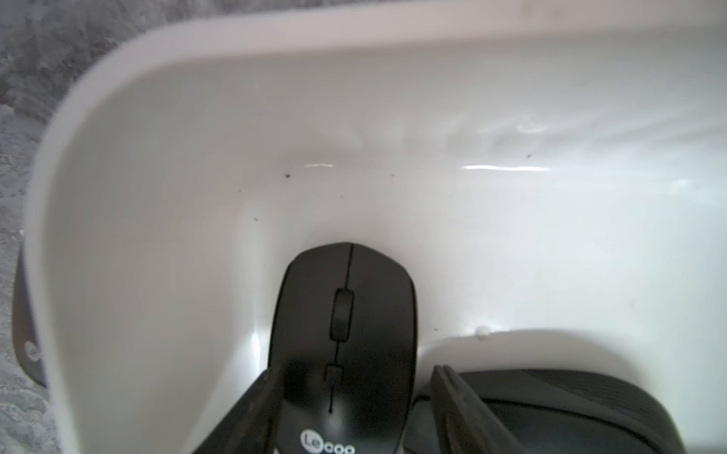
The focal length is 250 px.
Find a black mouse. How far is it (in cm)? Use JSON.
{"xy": [344, 324], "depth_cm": 9.1}
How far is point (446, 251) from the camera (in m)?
0.103
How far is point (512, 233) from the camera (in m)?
0.098
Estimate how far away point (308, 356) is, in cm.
9.0
